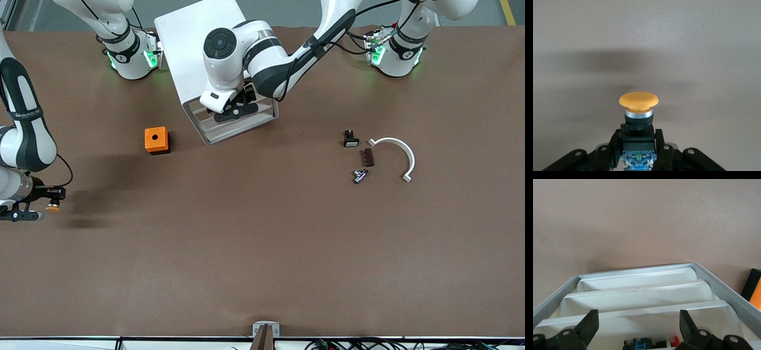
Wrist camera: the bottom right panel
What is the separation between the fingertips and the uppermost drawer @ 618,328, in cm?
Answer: About 4.3 cm
